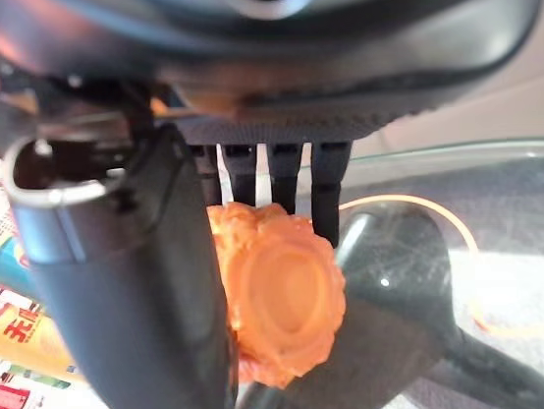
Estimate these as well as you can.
[request] What's the range from the camera to the spot at (476, 332)?
[reply] Approximately 5.1 in
[request] Depth ordering question: the spot at (284, 331) in front of the spot at (315, 134) relative to the camera?
[reply] No
[request] Estimate how far from the lens the spot at (359, 322) is.
[reply] Approximately 7.3 in
[request] Is the spot at (407, 404) located more distant from the camera compared to the spot at (101, 335)?
[reply] Yes
[request] How far apart, point to point, are the spot at (315, 134) and the spot at (407, 404)?
[reply] Approximately 4.9 in
[request] Compute the norm of the vector from the spot at (437, 65) to the spot at (359, 322).
[reply] Approximately 6.6 in
